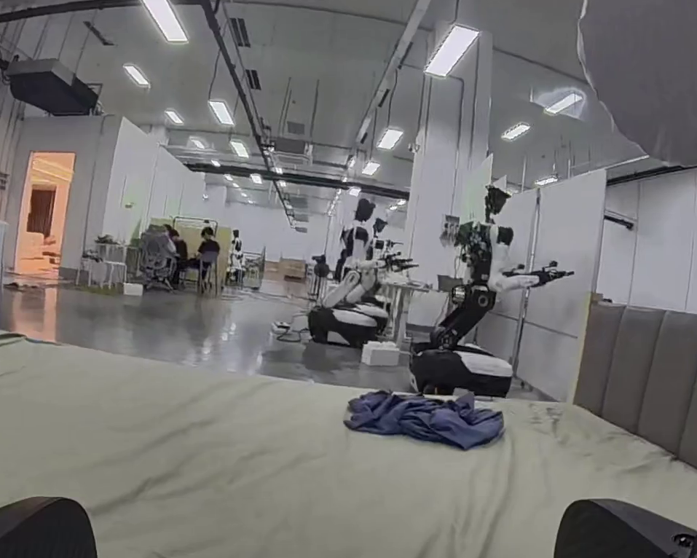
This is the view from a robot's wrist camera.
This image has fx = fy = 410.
Prompt: Which one's nearer, point (218, 416) or point (81, 81)?
Response: point (218, 416)

Prompt: What distance separates point (238, 535) from the camera? Report lengths in feet. Digits only.
Response: 1.3

Prompt: Which is at a greater distance from the camera, point (127, 4) or point (197, 49)?
Response: point (197, 49)

Prompt: Depth of point (221, 41) from the viewer? Report lengths in feet. Digits only.
Response: 16.2

Prompt: What distance is point (663, 488) from the camera at? Report lengths in feet. Digits only.
Response: 1.9

Prompt: Can you measure point (218, 416) to point (221, 41)? Report lengths in feet. Digits only.
Response: 18.6

